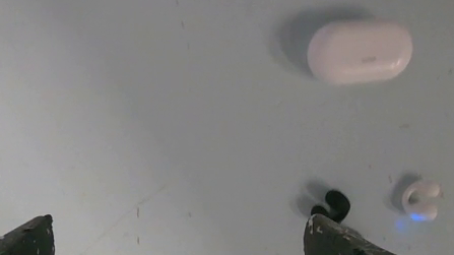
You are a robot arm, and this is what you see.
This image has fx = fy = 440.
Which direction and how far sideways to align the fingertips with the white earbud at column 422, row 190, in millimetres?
Right by 168mm.
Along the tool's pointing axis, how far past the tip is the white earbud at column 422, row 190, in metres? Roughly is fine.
~0.10m.
